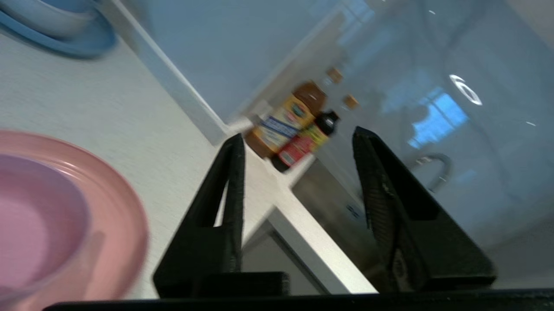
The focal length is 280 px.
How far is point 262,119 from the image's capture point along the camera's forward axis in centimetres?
64.9

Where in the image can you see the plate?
[125, 207]

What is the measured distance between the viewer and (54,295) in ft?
0.785
